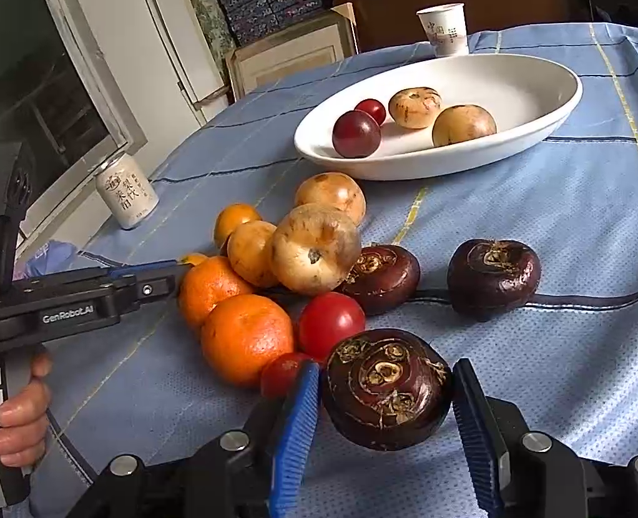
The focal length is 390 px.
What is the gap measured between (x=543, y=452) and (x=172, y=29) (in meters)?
1.83

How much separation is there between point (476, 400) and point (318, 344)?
0.09m

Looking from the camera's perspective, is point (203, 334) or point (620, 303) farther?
point (203, 334)

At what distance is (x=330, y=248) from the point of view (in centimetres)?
17.8

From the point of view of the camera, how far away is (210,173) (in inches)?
18.92

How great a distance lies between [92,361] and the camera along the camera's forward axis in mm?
267

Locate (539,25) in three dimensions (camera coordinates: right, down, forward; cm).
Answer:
(34.2, -39.6, 47.4)

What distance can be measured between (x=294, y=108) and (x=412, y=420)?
1.781 ft

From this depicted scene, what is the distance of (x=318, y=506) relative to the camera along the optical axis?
11.9 centimetres

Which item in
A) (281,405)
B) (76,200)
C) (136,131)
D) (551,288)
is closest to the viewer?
(281,405)

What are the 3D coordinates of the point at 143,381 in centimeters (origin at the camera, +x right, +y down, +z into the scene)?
(-11.5, 7.5, 22.1)

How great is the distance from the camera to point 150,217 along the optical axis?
1.523 feet

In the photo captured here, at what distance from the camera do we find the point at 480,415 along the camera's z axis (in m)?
0.08

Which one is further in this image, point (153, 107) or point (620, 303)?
point (153, 107)

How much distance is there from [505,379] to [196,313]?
0.15 metres

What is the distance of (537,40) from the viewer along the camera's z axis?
0.45 m

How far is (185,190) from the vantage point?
47.6 centimetres

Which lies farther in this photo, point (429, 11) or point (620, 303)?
point (429, 11)

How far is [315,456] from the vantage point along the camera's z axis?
13.9 centimetres

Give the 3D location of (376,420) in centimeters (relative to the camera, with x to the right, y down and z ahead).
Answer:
(1.5, 4.6, 10.2)

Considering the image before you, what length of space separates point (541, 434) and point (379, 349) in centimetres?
5.7

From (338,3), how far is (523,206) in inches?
56.27

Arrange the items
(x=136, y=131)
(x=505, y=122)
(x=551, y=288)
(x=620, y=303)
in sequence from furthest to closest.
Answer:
1. (x=136, y=131)
2. (x=505, y=122)
3. (x=551, y=288)
4. (x=620, y=303)
